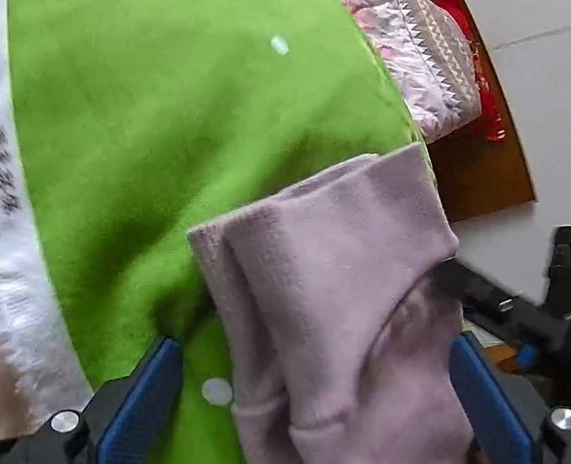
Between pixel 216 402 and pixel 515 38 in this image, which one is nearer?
pixel 216 402

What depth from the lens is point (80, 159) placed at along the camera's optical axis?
0.359ft

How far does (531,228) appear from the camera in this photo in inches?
57.16

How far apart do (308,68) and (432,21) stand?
1.235 meters

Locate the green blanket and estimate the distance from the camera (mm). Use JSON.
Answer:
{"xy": [157, 100], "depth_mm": 130}

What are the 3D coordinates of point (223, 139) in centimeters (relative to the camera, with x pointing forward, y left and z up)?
(14.8, 2.4, 3.5)

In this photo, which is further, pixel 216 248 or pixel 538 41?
pixel 538 41

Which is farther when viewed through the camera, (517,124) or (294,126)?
(517,124)

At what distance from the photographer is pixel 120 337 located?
0.108 m

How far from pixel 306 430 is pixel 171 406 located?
0.139 feet

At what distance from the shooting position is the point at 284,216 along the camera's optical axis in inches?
4.84

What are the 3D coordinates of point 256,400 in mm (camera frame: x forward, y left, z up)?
(123, 10, -55)

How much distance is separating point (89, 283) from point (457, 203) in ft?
5.376

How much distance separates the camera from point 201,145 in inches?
5.51

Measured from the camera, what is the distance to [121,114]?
121mm

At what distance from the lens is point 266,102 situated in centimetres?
16.9

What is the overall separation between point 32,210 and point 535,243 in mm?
1758

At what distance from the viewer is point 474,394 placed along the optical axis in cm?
9.4
